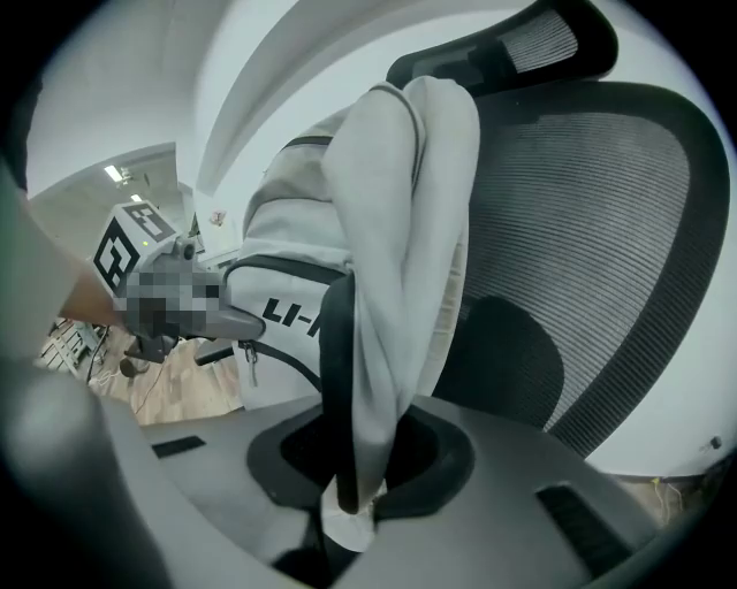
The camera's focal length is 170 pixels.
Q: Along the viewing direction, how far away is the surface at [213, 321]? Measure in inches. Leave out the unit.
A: 5.2
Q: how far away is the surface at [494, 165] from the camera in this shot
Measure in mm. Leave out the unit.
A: 160
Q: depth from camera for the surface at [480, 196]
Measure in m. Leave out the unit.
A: 0.179
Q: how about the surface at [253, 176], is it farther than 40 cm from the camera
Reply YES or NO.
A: YES
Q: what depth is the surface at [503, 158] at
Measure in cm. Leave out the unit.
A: 14.9
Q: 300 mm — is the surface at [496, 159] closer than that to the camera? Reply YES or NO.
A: YES
